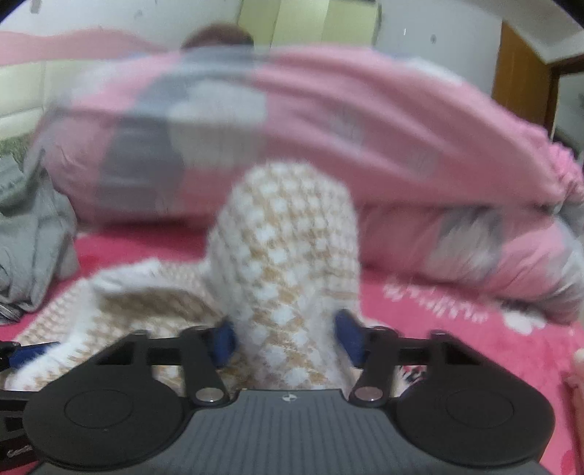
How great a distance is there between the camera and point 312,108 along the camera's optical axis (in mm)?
264

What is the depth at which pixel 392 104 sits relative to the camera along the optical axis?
0.26m

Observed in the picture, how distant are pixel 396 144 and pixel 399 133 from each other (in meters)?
0.01

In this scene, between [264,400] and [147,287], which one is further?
[147,287]

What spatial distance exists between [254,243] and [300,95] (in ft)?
0.70

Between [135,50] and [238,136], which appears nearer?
[238,136]

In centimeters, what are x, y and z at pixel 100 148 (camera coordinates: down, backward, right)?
(-14.2, -28.9, -26.0)

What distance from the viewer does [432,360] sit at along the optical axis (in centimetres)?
7.0

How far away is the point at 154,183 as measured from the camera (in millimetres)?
326

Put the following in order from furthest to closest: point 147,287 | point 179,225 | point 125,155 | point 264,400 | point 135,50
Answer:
point 135,50
point 179,225
point 125,155
point 147,287
point 264,400

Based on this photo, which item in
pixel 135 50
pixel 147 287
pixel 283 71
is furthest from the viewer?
pixel 135 50

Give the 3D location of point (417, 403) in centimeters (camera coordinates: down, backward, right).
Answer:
(3.5, -5.2, 3.0)

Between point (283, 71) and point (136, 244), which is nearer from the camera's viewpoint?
point (283, 71)

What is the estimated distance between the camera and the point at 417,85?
239 mm

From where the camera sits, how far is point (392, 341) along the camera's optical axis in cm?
8.7

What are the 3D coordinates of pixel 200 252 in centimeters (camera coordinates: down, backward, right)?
(0.0, -33.5, -11.3)

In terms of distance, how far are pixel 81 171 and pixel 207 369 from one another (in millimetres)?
399

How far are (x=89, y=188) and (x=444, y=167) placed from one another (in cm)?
48.6

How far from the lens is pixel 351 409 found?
0.176 feet

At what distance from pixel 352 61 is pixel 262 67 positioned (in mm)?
99

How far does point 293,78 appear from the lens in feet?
0.82

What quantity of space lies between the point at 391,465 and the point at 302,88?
0.31m

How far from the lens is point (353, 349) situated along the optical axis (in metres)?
0.10
